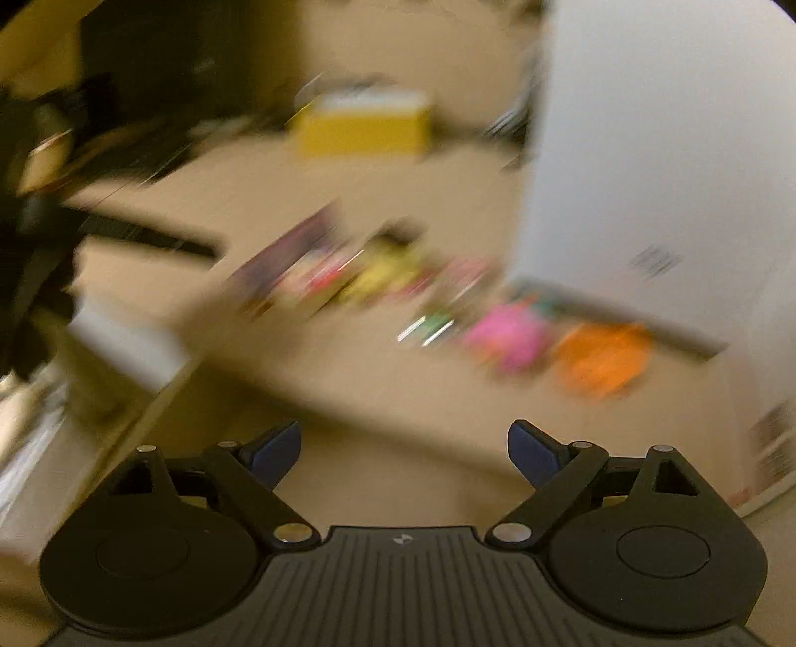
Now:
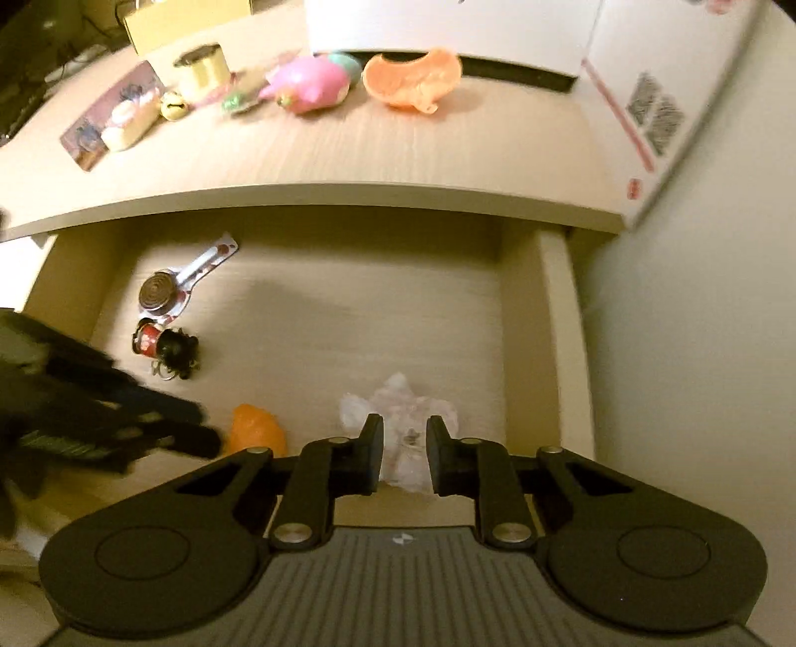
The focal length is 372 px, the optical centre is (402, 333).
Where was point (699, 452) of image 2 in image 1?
out of view
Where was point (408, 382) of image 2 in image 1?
hidden
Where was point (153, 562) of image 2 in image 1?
on the gripper
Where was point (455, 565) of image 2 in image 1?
on the gripper
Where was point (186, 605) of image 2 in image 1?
on the gripper
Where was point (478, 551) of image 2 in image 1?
on the gripper
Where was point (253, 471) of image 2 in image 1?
on the gripper
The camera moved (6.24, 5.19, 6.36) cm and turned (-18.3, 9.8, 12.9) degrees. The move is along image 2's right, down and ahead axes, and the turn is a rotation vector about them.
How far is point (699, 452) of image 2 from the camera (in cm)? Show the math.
Match in image 1: out of view, so can't triangulate
Depth ≈ 10.3 cm
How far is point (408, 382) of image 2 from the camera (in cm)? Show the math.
Match in image 1: hidden, so can't triangulate
Depth ≈ 27.0 cm
